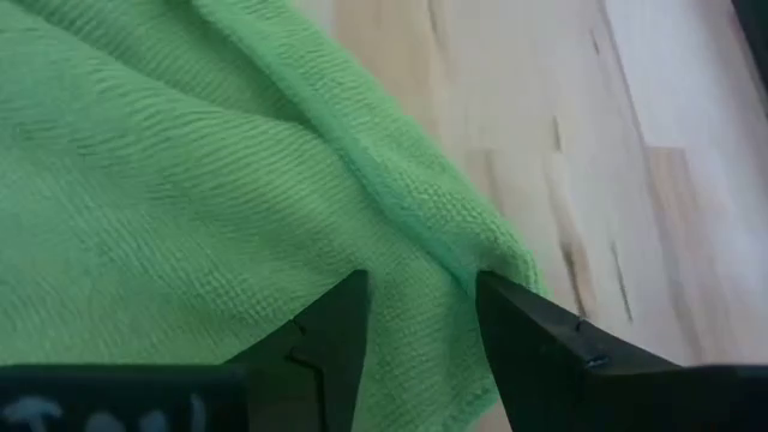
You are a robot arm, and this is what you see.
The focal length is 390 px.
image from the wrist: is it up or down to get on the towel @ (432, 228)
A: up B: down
A
